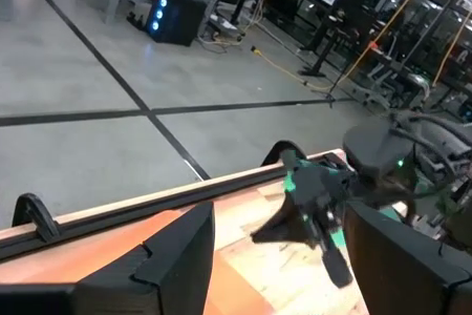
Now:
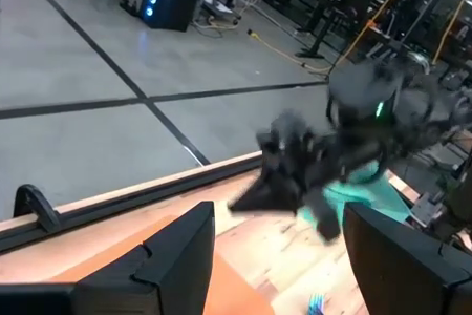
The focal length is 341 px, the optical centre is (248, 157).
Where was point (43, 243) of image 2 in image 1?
[41, 253]
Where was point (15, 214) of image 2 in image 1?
[13, 223]
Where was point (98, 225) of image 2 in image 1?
[96, 236]
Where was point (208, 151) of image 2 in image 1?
[208, 166]
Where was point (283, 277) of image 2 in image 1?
[280, 296]
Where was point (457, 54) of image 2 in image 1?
[457, 77]
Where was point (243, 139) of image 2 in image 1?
[244, 154]
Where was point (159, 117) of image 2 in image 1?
[161, 129]
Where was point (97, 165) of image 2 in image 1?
[96, 175]
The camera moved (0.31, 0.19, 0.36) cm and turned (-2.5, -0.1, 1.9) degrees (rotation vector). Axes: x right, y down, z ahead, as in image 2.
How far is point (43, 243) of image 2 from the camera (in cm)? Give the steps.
In image 1: (41, 253)
Lens distortion: small
Without the rotation = (41, 253) rotated by (2.5, 0.1, -1.9) degrees = (47, 244)
Parallax in x = 47 - 43 = 4 px, too small to triangulate
Estimated depth ~ 41.2 cm
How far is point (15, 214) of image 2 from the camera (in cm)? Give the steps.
In image 1: (13, 223)
Lens distortion: small
Without the rotation = (13, 223) rotated by (2.5, 0.1, -1.9) degrees = (18, 215)
Parallax in x = 18 - 15 = 3 px, too small to triangulate
Estimated depth ~ 43.8 cm
